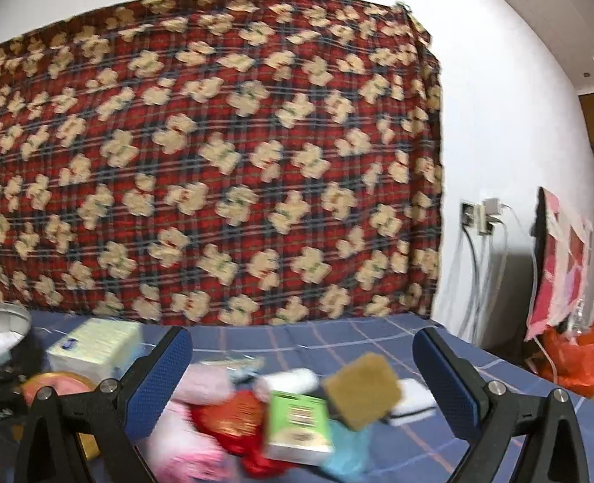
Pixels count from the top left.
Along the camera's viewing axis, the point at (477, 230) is 69 centimeters out.
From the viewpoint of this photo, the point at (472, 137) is 67 centimeters away.
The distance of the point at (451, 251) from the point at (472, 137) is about 38 centimeters.
